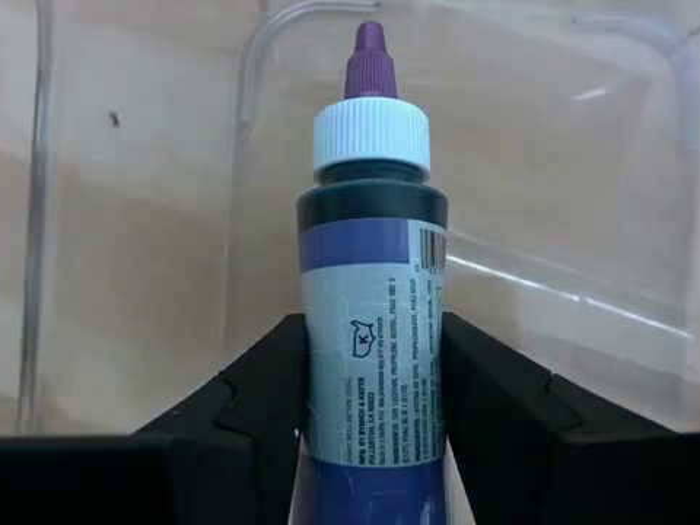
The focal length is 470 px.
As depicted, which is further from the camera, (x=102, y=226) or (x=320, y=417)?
(x=102, y=226)

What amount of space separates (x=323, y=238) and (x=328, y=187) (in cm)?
1.1

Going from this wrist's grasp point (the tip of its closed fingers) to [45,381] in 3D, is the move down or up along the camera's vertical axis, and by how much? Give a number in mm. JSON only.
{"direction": "down", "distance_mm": 20}

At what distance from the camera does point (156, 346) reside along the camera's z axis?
149 mm

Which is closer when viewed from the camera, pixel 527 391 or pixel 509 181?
pixel 527 391

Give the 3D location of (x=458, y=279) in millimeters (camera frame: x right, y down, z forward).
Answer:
(34, 5, 153)

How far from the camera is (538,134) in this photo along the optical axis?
0.153 meters

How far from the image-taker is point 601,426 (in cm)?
6.1

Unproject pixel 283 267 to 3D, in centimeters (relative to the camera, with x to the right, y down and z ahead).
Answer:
(-2.1, 0.2, 15.0)

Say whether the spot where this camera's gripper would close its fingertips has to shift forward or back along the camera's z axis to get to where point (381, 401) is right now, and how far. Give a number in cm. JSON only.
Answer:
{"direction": "back", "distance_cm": 2.3}

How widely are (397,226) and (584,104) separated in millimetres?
100

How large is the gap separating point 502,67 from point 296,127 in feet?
0.224

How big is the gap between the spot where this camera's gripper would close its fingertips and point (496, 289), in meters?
0.060

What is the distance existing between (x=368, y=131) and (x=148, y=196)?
8.5 centimetres

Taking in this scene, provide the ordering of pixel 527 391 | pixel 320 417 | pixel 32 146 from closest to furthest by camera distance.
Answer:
1. pixel 527 391
2. pixel 320 417
3. pixel 32 146

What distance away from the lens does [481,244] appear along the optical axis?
15.3 cm

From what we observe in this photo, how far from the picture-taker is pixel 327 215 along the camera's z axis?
9.5 centimetres

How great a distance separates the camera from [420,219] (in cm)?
9.4

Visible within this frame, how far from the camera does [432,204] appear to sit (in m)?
0.097

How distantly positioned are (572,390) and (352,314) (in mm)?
38

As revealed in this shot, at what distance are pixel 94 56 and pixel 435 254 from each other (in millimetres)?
127

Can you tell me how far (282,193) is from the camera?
5.90 inches

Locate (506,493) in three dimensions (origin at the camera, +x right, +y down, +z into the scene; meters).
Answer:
(0.024, 0.035, 0.072)

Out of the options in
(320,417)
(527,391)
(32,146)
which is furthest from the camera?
(32,146)

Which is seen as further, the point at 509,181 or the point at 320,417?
the point at 509,181

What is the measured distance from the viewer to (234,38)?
14.8 centimetres

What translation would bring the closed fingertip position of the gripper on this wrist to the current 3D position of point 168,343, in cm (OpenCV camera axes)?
(-6.4, 0.8, 3.9)
